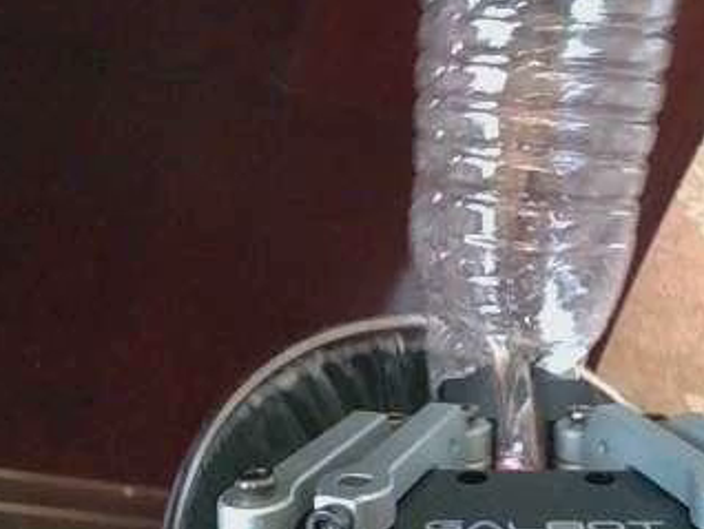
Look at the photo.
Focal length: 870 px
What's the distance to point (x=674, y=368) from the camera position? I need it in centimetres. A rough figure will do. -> 80 centimetres
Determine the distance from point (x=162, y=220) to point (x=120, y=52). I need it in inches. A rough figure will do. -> 8 inches
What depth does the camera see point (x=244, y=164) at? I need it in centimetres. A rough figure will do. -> 73 centimetres
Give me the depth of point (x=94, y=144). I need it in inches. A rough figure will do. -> 27 inches
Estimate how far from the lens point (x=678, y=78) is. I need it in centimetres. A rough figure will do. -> 38 centimetres
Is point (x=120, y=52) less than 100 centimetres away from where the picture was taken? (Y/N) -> Y
